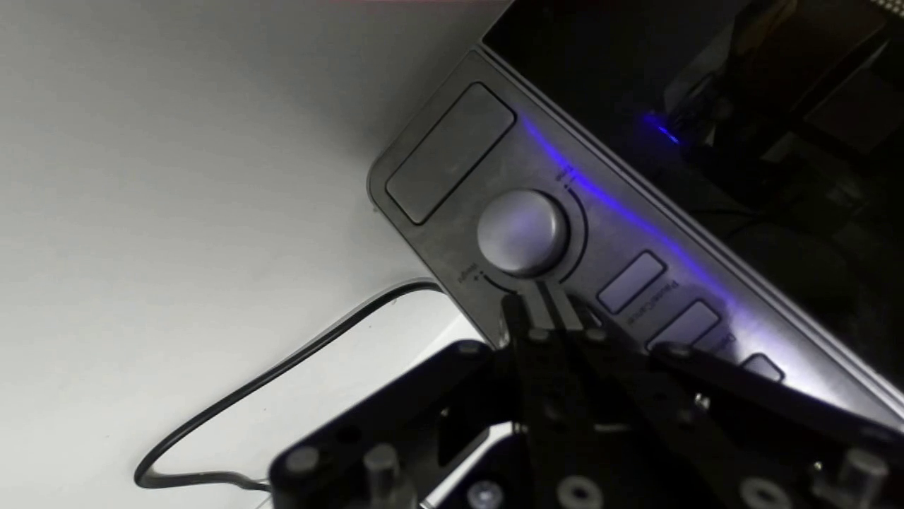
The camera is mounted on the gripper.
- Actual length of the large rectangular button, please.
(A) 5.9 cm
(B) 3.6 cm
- (A)
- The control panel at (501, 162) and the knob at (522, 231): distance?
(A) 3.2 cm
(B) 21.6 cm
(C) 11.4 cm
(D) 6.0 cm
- (A)
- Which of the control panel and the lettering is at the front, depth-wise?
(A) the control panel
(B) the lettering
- (B)
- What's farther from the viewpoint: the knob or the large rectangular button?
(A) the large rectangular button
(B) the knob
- (A)
